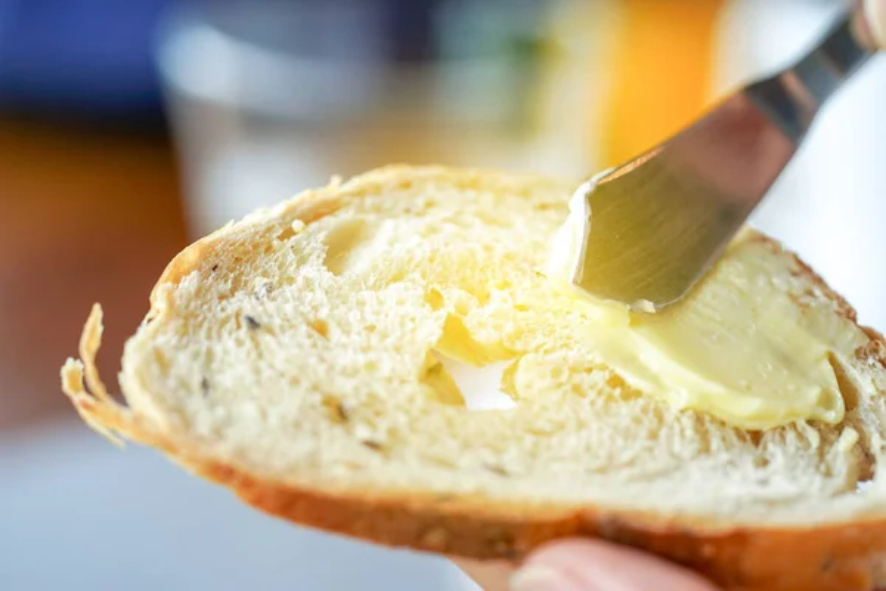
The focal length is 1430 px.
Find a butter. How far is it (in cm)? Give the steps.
Position in the image: (719, 337)
Edges: (545, 272), (835, 376)
Apparent span = sqrt((835 - 545)^2 + (376 - 272)^2) = 308 px
True span: about 4.0 cm
Distance from the camera = focal length * true span / apparent span = 1430 * 4.0 / 308 = 18.6 cm
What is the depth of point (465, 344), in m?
0.188
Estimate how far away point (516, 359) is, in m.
0.187
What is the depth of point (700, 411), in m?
0.180
